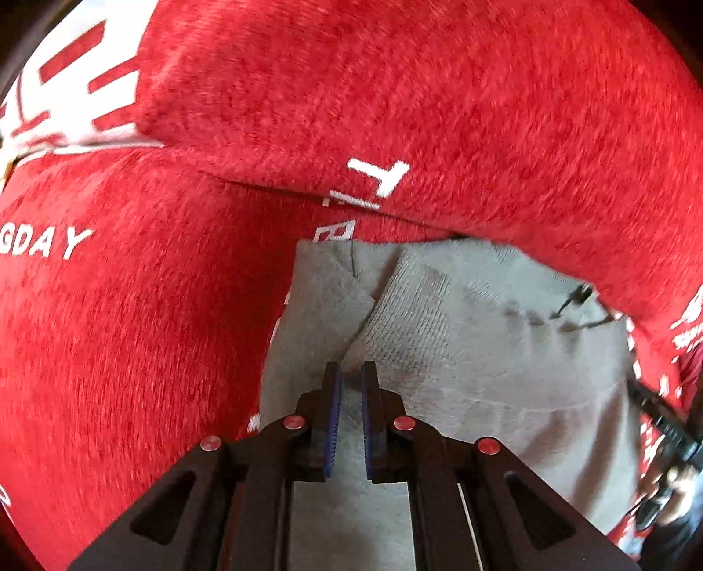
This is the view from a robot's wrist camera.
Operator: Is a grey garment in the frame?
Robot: yes
